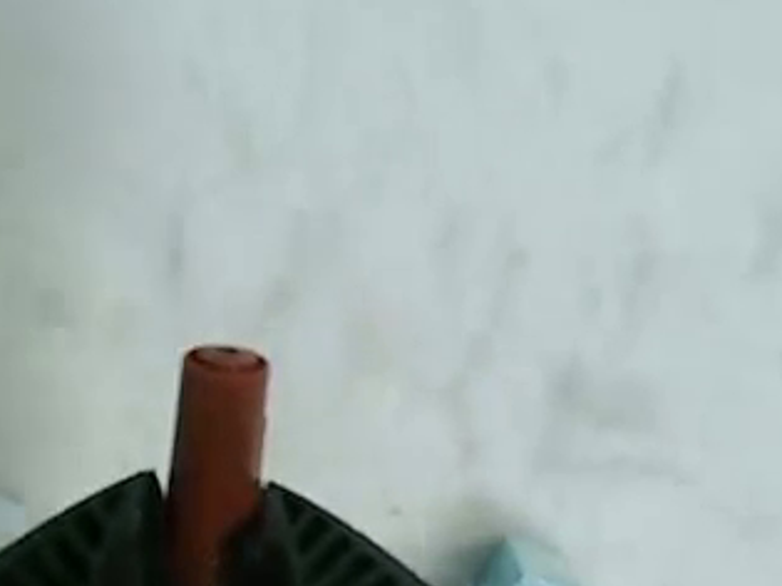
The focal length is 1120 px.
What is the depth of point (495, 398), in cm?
18.5
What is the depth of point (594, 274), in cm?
17.9
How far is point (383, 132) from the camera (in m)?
0.17
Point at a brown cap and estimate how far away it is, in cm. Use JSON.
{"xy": [219, 415], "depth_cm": 12.7}
